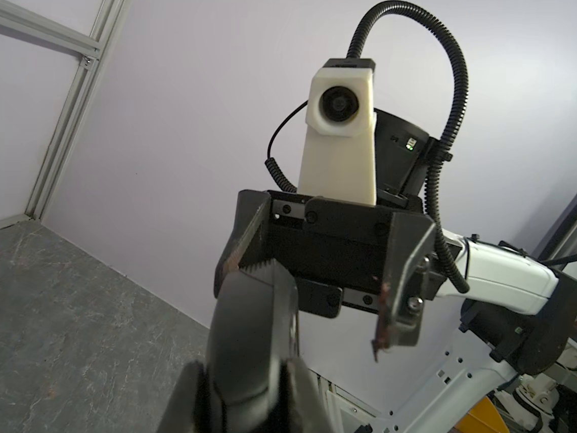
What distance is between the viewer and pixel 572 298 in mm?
433

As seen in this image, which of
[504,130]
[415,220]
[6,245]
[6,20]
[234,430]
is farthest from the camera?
[504,130]

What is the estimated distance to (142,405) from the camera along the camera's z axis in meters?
0.503

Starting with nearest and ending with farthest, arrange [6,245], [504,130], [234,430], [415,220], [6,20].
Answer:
[234,430], [415,220], [6,20], [6,245], [504,130]

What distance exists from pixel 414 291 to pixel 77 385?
0.503m

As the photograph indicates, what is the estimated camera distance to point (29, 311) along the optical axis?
507 mm

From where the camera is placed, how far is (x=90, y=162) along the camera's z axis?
0.733m

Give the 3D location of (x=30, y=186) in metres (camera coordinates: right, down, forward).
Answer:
(-0.597, -0.063, 0.703)

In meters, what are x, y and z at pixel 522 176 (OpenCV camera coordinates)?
(0.448, -0.078, 0.747)

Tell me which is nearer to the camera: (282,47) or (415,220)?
(415,220)

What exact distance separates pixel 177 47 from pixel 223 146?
226 mm

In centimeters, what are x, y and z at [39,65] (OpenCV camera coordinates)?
(-47.0, -26.7, 56.1)

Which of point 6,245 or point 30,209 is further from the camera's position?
point 30,209

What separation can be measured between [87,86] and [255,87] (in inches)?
14.97

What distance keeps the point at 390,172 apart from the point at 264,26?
56.0 cm

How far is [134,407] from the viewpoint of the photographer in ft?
1.619

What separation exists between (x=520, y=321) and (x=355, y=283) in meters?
0.349

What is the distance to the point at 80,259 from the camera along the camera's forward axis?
2.243 ft

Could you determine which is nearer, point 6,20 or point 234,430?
point 234,430

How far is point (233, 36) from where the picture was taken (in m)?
0.687

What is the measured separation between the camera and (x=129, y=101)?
712 millimetres

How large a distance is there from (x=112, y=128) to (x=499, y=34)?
0.812 m

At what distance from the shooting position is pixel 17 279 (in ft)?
1.787
